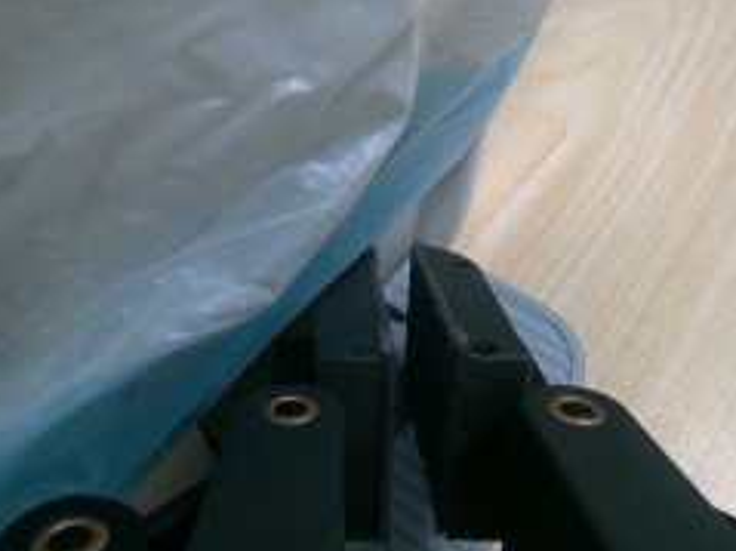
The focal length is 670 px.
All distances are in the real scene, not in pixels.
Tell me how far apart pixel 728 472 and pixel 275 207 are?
8.8 centimetres

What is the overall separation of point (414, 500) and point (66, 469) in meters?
0.049

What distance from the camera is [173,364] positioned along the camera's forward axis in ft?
0.246

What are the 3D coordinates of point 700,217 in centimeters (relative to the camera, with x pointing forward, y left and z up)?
(14.6, -7.1, 1.3)

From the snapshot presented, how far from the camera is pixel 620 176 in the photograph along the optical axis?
0.502 ft

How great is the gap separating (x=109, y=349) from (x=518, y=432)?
0.044 metres

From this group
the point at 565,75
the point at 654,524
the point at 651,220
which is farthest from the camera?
the point at 565,75

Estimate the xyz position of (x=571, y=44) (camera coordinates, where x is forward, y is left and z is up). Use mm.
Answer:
(182, -55, 63)

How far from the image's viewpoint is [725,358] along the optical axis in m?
0.126

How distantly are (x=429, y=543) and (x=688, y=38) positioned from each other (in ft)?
0.501

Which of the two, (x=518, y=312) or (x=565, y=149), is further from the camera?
(x=565, y=149)

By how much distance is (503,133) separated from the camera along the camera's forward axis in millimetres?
162

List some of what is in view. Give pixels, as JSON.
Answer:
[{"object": "pedal", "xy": [543, 337]}]

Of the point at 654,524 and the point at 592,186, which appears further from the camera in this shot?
the point at 592,186

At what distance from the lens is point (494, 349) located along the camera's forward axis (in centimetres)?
7.3

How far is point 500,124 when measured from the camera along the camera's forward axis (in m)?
0.164

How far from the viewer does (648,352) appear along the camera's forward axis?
5.00 inches

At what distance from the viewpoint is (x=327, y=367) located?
0.243 feet
